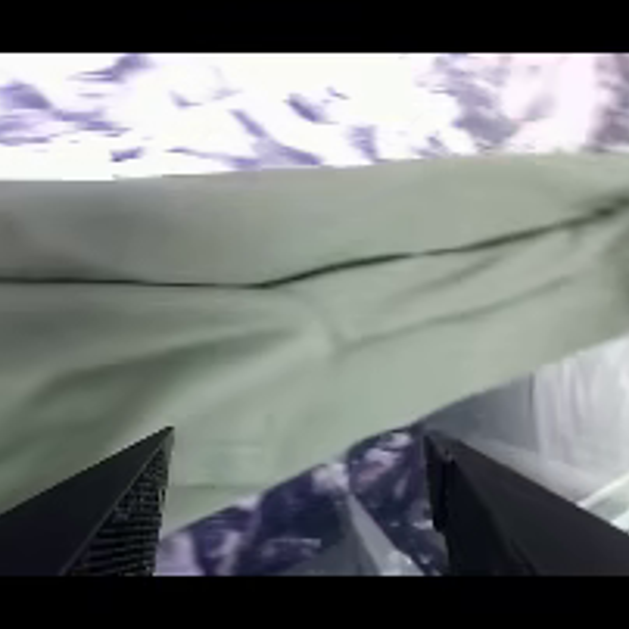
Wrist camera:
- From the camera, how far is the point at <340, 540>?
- ~18.2 inches.
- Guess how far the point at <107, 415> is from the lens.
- ~13.0 inches.
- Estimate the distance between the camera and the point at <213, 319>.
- ~14.1 inches.
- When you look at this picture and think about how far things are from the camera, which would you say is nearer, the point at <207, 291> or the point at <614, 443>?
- The point at <207, 291>.
